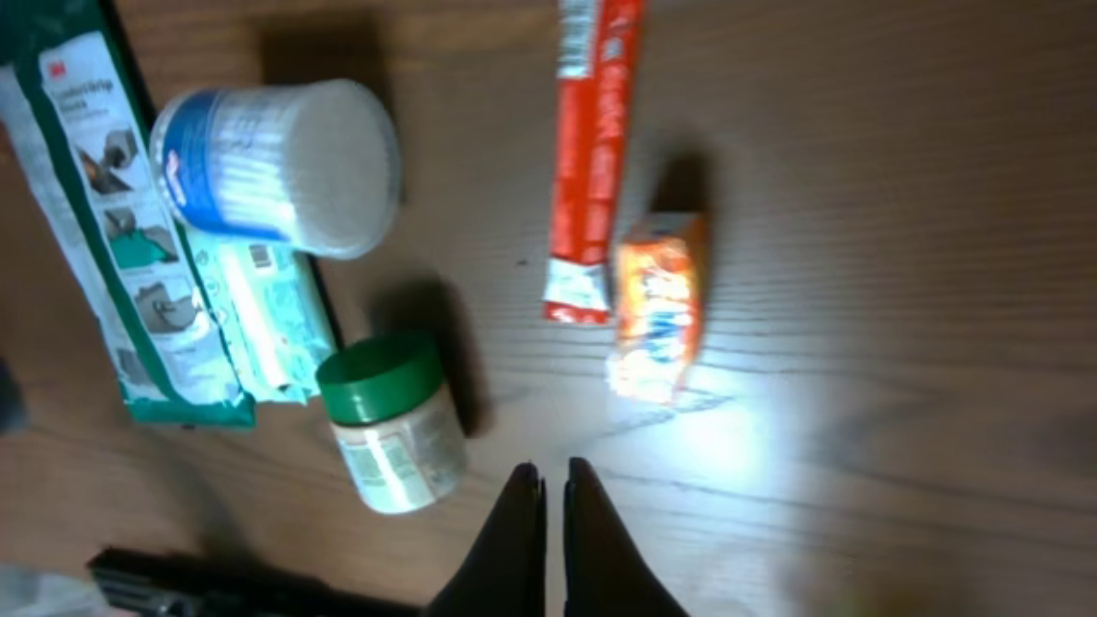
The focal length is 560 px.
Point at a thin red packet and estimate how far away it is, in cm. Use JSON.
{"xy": [585, 100], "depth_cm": 24.0}
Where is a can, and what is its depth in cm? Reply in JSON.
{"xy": [276, 165], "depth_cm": 22.5}
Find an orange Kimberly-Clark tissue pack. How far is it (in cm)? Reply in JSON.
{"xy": [660, 254], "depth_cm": 21.4}
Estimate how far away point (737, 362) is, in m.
0.273
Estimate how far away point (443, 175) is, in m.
0.287
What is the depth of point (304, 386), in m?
0.355
